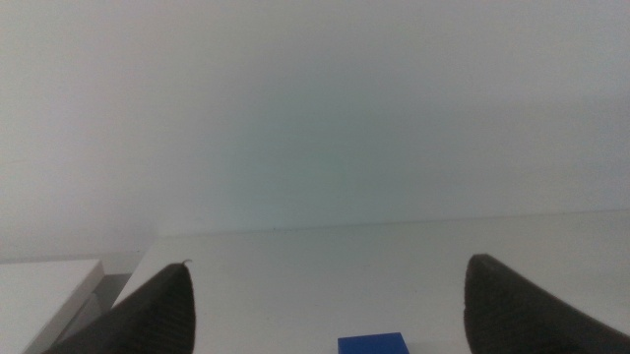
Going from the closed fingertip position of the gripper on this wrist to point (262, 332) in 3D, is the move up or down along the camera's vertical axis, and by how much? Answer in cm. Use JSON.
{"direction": "down", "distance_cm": 12.3}

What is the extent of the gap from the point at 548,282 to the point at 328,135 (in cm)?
31.9

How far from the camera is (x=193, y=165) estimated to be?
619 mm

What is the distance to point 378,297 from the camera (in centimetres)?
48.9

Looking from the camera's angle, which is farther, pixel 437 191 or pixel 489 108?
pixel 437 191

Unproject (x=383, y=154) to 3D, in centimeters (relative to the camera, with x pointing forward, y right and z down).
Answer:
(62.1, 9.6, -3.1)

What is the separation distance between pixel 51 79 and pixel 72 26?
74mm

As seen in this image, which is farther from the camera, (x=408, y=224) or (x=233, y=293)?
(x=408, y=224)

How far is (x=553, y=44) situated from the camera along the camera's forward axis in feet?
1.90

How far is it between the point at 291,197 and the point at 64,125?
12.48 inches

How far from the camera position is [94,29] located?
0.55 metres

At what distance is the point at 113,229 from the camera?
64.9 cm

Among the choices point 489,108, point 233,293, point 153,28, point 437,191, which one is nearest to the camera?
point 233,293

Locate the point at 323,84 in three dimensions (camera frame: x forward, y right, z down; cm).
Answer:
(58.5, 1.2, -12.2)

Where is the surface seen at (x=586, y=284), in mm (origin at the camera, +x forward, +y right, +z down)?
(493, 299, 118)

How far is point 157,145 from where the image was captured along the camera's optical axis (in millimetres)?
607

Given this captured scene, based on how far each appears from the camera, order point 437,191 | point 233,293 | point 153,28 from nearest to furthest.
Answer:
point 233,293, point 153,28, point 437,191

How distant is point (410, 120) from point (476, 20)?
0.483 ft

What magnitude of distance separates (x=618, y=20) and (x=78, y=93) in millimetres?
700

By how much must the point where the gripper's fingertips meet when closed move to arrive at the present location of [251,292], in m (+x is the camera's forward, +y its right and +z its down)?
(0.391, -0.076, 0.101)

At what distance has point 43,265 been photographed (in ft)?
1.90

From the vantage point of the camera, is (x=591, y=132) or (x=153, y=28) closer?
(x=153, y=28)

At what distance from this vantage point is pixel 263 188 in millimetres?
633

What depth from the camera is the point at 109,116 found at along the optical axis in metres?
0.59

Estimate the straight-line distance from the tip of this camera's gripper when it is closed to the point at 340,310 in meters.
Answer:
0.37

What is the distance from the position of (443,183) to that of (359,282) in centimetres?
21.3

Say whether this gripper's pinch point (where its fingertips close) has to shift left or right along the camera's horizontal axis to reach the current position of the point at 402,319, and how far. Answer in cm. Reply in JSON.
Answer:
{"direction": "right", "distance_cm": 8.4}
